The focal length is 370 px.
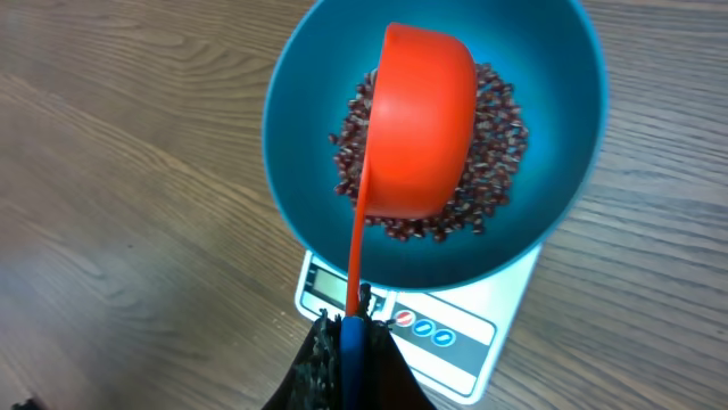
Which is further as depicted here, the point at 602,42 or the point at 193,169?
the point at 193,169

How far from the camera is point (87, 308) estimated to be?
0.437m

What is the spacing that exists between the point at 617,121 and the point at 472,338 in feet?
0.533

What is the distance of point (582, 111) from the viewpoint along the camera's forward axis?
0.513 feet

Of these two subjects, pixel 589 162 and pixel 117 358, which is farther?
pixel 117 358

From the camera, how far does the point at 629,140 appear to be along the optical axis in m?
0.222

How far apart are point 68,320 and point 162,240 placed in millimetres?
193

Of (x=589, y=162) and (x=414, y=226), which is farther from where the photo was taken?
(x=414, y=226)

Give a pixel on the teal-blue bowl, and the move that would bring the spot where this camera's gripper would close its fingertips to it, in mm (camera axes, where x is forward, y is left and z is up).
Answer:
[569,136], offset (76, -97, 66)

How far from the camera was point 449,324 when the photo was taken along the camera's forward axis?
0.788 ft

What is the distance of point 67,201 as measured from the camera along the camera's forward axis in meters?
0.467

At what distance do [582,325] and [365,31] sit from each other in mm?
223

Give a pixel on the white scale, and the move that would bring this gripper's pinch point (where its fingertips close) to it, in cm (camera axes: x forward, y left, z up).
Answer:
(456, 341), offset (14.4, -6.2, -5.4)

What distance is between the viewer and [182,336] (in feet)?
1.209

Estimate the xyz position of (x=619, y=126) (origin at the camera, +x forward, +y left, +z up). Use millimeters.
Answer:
(225, -159, 47)

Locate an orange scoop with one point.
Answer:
[421, 125]

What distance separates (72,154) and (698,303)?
629 mm

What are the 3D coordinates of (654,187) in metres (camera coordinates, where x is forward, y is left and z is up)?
(0.216, -0.174, 0.010)

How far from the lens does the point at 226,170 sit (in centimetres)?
35.6

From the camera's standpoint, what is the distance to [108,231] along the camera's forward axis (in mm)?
428
